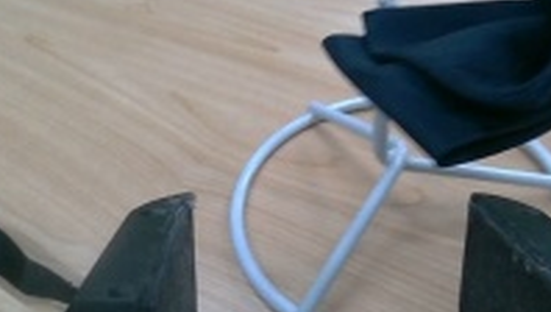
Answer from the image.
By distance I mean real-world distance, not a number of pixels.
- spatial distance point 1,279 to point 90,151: 0.074 m.
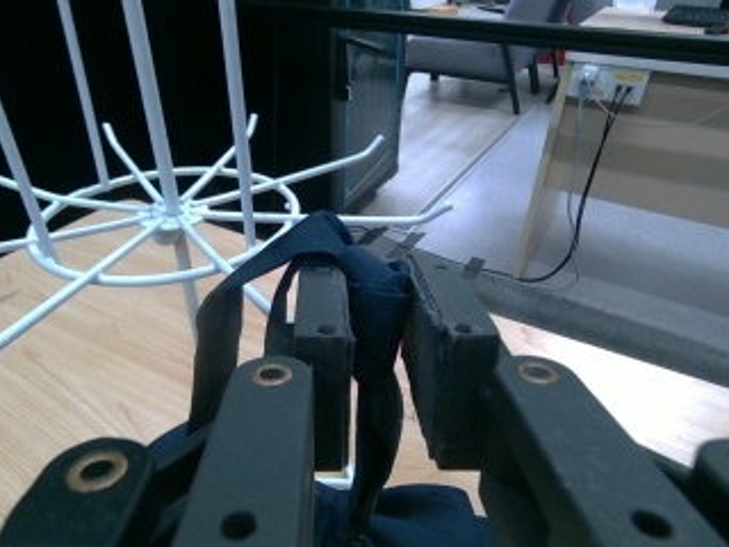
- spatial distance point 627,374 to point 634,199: 1.109 m.
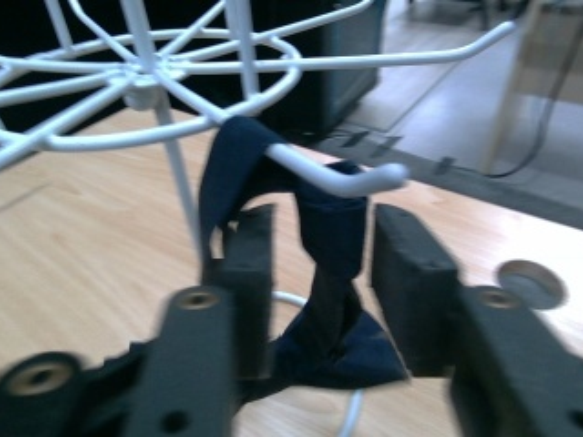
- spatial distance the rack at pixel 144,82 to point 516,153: 1.741 m.
